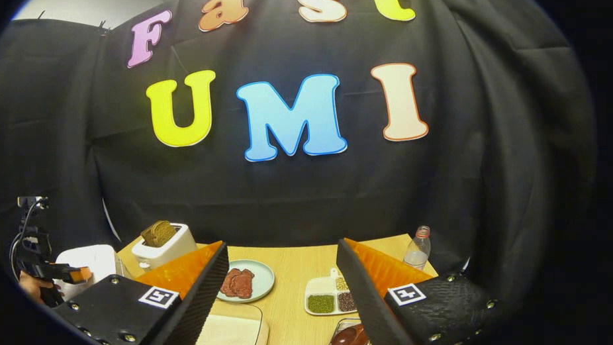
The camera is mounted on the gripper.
Q: Quick one: depth of the point at (x=393, y=193) in inches?
A: 27
Q: Farther one, the green plate at (x=261, y=279) or the divided dish at (x=328, y=297)?
A: green plate
Q: What is the distance between the green plate at (x=261, y=279) and the toaster at (x=163, y=243), measured point to point in inches?
A: 11
Q: The toaster at (x=163, y=243): more than 10 in from the lens or not? True or false?
A: True
Q: I need to know if the point at (x=184, y=132) is closer than 60 in to the camera. True or false?
A: True
Q: The point at (x=371, y=155) is how far from the camera in inches?
A: 26
Q: What is the depth value of the point at (x=288, y=160) in inches?
A: 26
Q: Say how far the divided dish at (x=328, y=297) is from the point at (x=434, y=98). Use inches.
A: 30
